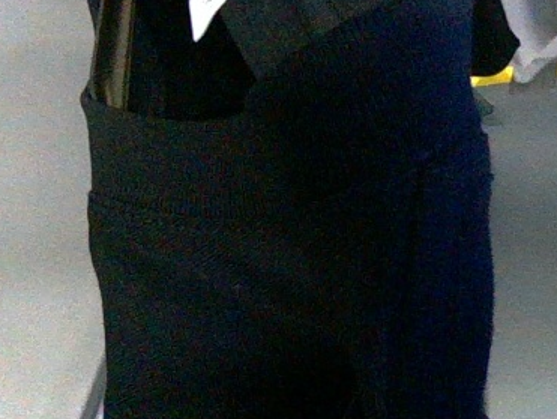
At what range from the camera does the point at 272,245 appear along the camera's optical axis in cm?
10.9

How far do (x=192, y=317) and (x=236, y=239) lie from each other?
20mm

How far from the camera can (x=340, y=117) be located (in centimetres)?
7.0

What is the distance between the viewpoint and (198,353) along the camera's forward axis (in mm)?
121

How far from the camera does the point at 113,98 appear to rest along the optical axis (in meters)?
0.169

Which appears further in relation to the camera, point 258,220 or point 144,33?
point 144,33

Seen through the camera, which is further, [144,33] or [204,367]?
[144,33]

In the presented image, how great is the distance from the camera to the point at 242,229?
11.4 centimetres

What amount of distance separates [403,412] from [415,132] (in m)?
0.034

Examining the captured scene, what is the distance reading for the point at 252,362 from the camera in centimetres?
11.4

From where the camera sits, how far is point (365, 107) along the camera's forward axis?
0.068 meters

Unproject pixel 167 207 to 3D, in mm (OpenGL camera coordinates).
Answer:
(-23, 0, -127)

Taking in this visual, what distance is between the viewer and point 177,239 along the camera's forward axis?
4.95 inches

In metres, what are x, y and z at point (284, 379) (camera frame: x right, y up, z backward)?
(0.001, -0.032, -0.111)

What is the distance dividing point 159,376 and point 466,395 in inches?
2.87

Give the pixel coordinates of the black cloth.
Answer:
[295,262]
